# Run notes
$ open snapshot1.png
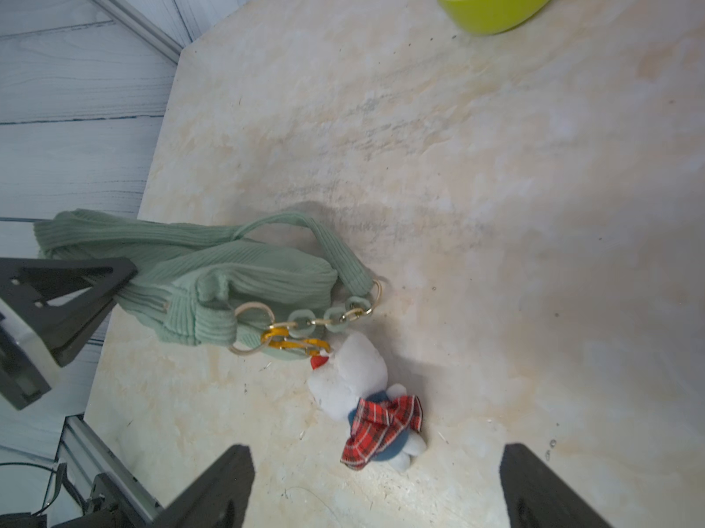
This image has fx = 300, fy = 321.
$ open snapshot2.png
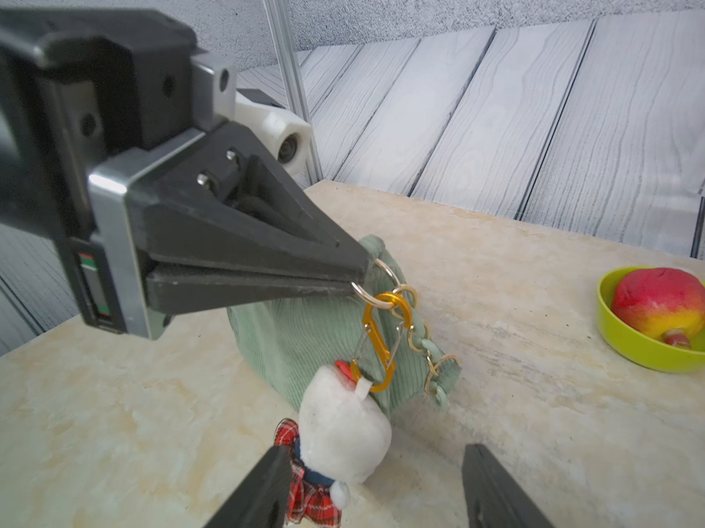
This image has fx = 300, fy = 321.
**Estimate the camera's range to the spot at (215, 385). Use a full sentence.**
The camera is separated from the spot at (215, 385) by 0.326m.

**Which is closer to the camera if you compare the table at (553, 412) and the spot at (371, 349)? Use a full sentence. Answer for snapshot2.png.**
Looking at the table at (553, 412) and the spot at (371, 349), what sits nearer the lens is the spot at (371, 349).

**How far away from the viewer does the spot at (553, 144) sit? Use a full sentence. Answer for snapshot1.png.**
The distance between the lens and the spot at (553, 144) is 0.189m.

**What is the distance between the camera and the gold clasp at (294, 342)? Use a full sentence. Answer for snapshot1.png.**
Seen from the camera, the gold clasp at (294, 342) lies at a depth of 0.220m.

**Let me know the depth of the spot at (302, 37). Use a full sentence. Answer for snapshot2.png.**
The spot at (302, 37) has a depth from the camera of 0.631m.

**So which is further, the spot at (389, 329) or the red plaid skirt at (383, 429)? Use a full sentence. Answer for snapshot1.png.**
Of the spot at (389, 329) and the red plaid skirt at (383, 429), the one with the larger depth is the spot at (389, 329).

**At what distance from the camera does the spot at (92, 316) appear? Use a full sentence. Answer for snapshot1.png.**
Measured from the camera, the spot at (92, 316) is 0.222m away.

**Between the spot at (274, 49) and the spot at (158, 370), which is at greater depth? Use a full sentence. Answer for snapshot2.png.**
Between the spot at (274, 49) and the spot at (158, 370), the more distant from the lens is the spot at (274, 49).

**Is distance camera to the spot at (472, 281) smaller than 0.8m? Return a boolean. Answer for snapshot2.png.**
True

